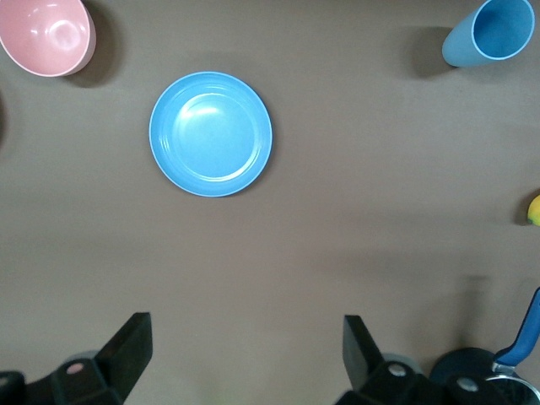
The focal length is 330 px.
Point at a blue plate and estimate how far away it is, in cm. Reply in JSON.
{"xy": [211, 126], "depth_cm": 54.0}
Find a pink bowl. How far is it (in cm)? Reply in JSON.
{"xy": [47, 35], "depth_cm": 51.3}
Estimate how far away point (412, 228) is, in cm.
57.6
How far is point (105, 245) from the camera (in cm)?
59.2
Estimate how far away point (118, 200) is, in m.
0.57
